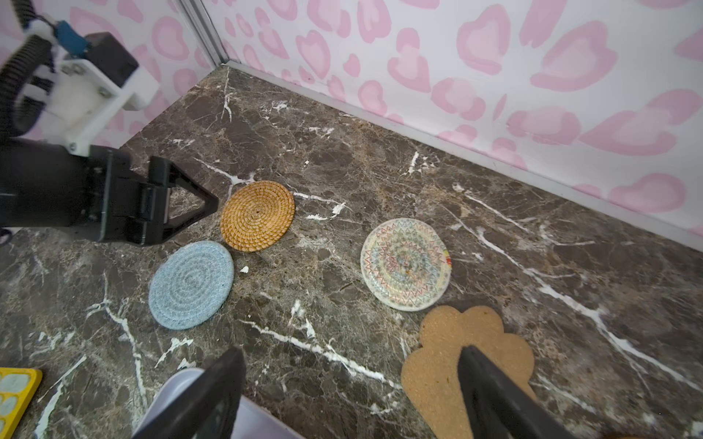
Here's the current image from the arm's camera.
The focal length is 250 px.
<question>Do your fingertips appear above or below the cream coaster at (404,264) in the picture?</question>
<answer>Below.</answer>
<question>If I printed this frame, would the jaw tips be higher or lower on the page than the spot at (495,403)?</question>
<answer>Higher.</answer>
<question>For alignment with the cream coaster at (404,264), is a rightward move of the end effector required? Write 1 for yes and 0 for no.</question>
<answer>1</answer>
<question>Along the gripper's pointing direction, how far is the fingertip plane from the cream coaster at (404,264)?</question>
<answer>0.175 m.</answer>
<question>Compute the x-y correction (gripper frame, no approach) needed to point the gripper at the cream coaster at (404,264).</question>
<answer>Right 0.068 m; down 0.088 m.</answer>
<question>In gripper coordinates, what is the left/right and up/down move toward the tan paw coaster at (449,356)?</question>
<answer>Right 0.101 m; down 0.136 m.</answer>
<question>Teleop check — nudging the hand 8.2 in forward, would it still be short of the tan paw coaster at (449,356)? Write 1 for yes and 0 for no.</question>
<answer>0</answer>
